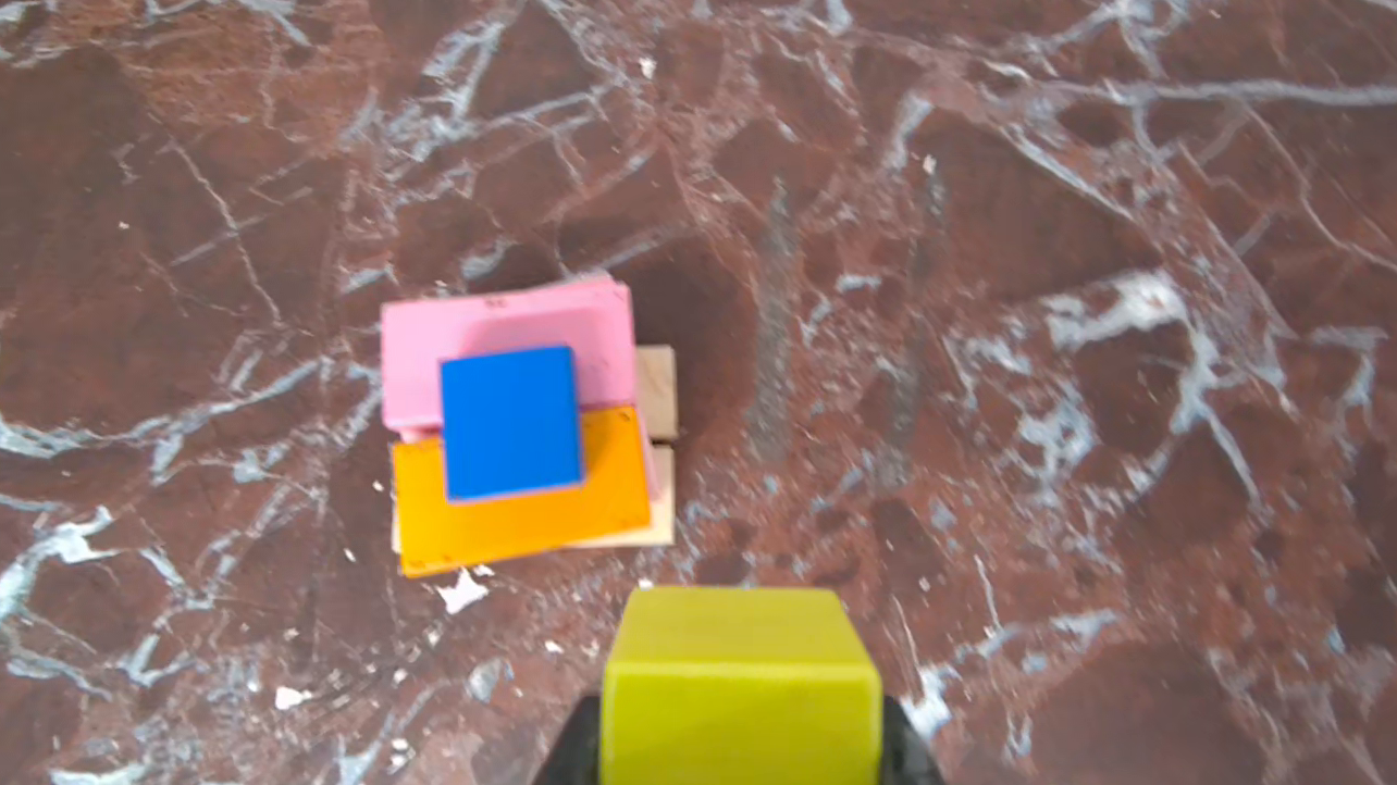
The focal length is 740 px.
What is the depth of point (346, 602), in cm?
20.7
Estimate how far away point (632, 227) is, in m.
0.240
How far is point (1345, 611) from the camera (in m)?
0.238
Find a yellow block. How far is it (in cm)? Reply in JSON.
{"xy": [739, 759], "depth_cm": 7.8}
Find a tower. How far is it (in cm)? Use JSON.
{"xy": [518, 431], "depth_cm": 16.7}
